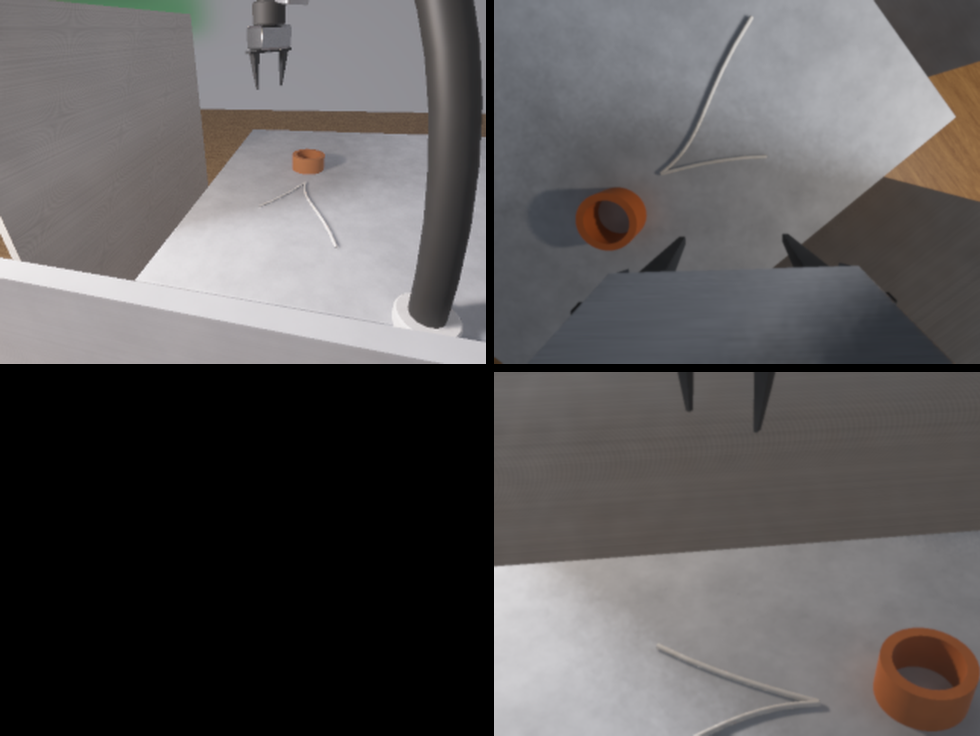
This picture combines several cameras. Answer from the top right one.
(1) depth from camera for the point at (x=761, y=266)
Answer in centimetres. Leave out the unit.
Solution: 48.5
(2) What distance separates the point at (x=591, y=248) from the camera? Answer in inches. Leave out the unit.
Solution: 18.6
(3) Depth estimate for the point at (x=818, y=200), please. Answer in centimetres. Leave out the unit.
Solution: 46.4
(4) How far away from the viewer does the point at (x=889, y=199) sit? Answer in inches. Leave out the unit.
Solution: 32.2
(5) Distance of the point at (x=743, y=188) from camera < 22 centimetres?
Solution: No.
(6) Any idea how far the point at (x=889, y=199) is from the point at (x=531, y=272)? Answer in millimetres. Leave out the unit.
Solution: 967
